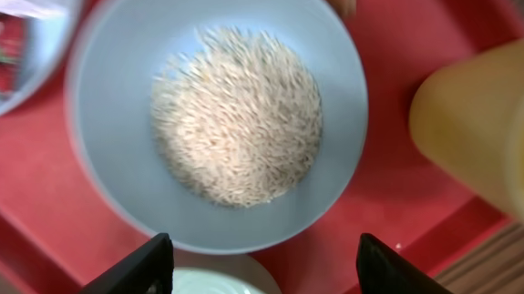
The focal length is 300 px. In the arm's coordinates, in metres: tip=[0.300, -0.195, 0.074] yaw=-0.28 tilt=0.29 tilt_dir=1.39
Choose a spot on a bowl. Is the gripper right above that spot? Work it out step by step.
Bowl: at (146, 19)
Spot straight below the gripper: (269, 191)
Error right in the image ≈ -0.052 m
Error up in the image ≈ 0.079 m
Image right, in the arm's axes = (cos(yaw), sin(yaw)) = (cos(-0.28), sin(-0.28)) = (0.961, -0.276)
Image up, in the arm's axes = (-sin(yaw), cos(yaw)) = (0.276, 0.961)
Move = error right · image right + error up · image up = -0.052 · (0.961, -0.276) + 0.079 · (0.276, 0.961) = (-0.028, 0.090) m
Goal = tip + move = (0.300, -0.195) + (-0.028, 0.090) = (0.272, -0.105) m
Length of the move = √((-0.028)² + 0.090²) = 0.094 m
Lined up (within 0.02 m)? 0.094 ≥ 0.02, so no
